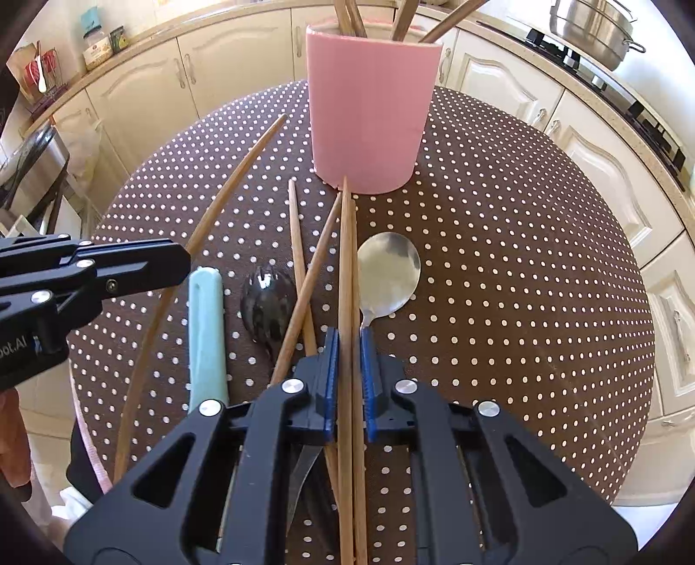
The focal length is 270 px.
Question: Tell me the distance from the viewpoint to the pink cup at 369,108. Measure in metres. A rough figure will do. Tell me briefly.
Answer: The pink cup at 369,108 is at a depth of 0.12 m.

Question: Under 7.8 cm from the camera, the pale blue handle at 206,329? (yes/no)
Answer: No.

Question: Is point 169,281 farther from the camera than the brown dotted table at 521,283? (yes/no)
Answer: No.

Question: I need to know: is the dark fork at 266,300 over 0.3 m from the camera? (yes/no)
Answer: No.

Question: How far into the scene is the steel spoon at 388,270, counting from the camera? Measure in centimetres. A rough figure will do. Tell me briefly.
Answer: From the lens, the steel spoon at 388,270 is about 14 cm away.

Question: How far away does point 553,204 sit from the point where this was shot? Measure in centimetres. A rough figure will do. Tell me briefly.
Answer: The camera is separated from point 553,204 by 19 cm.

